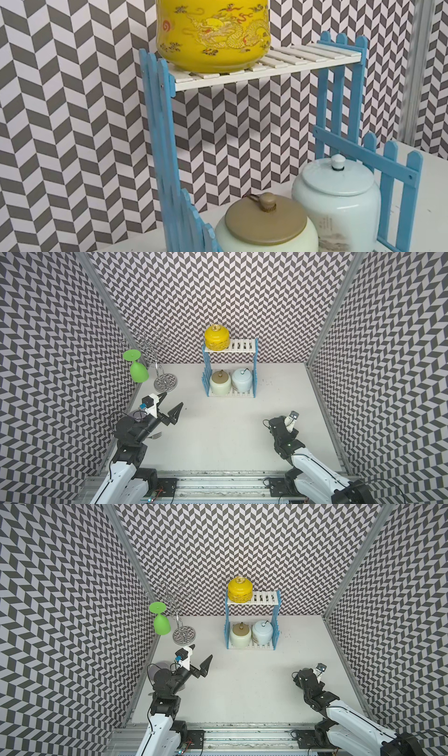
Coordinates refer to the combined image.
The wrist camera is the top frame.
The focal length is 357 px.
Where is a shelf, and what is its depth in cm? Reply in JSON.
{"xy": [305, 56], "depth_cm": 49.5}
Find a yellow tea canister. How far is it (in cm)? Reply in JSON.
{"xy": [213, 25], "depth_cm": 36.9}
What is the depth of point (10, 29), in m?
0.454
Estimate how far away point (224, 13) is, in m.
0.368
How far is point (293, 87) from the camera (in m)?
0.723
